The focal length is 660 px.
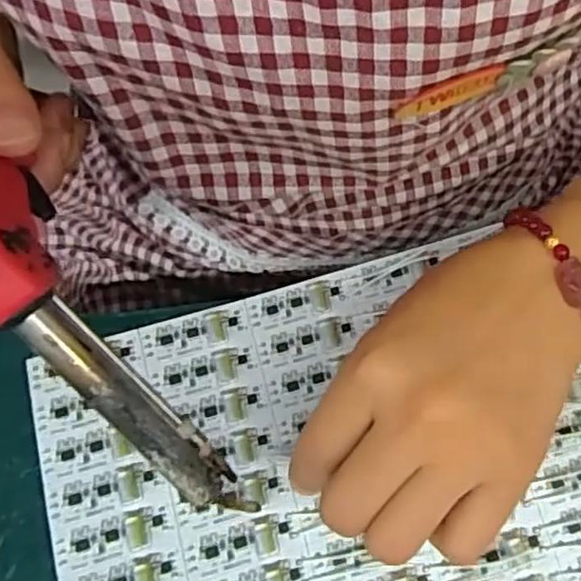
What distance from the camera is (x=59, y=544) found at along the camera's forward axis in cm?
28.2

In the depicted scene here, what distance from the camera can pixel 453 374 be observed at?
0.196 m

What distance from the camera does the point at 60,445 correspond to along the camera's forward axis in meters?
0.295

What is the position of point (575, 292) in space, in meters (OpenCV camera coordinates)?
(0.100, 0.001, 0.214)

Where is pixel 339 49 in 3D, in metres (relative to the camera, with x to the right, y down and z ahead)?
(0.017, -0.075, 0.205)

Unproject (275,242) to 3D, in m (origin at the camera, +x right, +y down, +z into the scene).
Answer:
(-0.004, -0.027, 0.373)

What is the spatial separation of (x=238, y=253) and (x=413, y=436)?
0.226m

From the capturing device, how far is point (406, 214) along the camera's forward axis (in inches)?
13.77

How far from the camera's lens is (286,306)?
0.992ft

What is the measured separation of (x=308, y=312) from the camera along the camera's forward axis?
29.9 cm

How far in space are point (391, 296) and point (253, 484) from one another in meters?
0.099

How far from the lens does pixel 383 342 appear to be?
0.671ft

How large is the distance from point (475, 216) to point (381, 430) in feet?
0.660

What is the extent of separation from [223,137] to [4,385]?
0.142 metres

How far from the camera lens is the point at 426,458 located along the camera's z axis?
7.83 inches

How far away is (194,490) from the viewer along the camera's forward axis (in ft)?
0.773

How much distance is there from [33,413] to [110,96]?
0.442 feet
